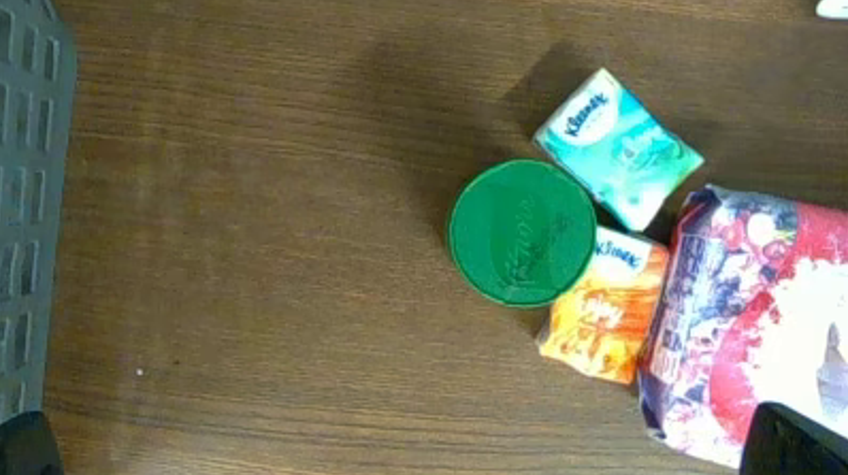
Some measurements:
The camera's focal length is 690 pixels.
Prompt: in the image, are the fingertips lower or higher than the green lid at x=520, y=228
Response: lower

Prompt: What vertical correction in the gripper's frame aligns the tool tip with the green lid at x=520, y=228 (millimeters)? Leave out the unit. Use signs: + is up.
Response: -75

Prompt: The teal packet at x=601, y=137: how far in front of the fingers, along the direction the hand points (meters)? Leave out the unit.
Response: 0.268

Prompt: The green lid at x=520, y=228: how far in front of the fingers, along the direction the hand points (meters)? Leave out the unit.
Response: 0.203

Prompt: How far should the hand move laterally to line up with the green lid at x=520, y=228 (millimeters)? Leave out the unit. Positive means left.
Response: -50

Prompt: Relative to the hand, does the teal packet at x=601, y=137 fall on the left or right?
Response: right

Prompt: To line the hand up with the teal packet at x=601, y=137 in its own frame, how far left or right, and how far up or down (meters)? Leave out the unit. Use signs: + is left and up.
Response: (-0.101, -0.056)

